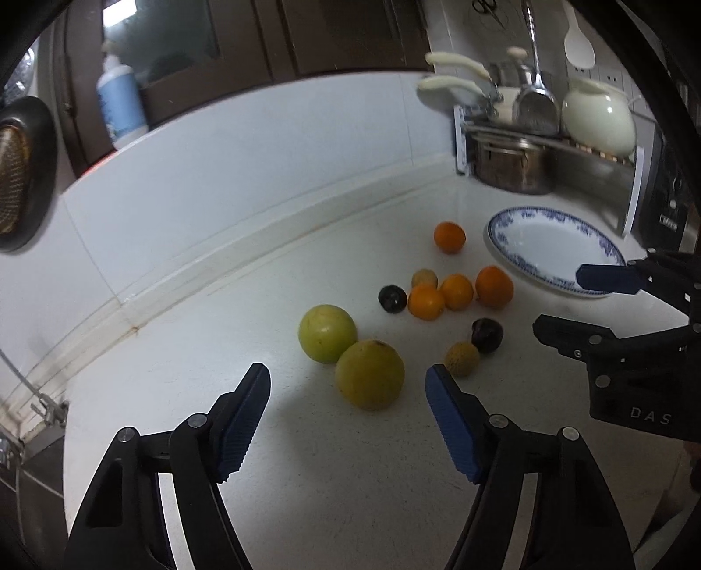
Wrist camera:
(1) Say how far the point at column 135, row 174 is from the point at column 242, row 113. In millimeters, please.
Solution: They're about 167 millimeters apart.
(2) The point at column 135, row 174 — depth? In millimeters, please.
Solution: Looks like 242 millimeters.
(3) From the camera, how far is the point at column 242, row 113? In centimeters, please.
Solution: Estimated at 28.4 centimeters.
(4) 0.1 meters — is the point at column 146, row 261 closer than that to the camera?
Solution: no
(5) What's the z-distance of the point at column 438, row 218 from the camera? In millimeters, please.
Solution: It's roughly 387 millimeters from the lens.
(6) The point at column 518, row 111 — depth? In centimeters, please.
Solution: Estimated at 32.4 centimeters.
